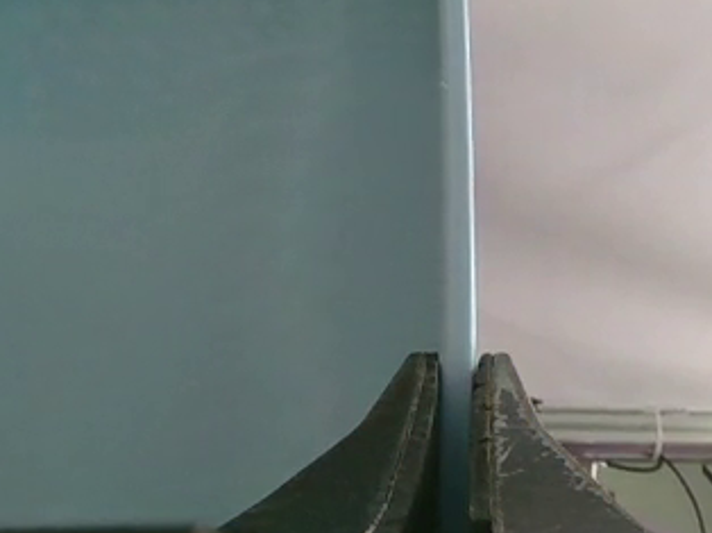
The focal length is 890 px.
The camera is separated from the surface at <184, 141> by 10 inches.
The camera is separated from the surface at <393, 164> by 9 inches.
The camera is separated from the surface at <5, 284> by 10 inches.
The camera is separated from the surface at <57, 268> by 10 inches.
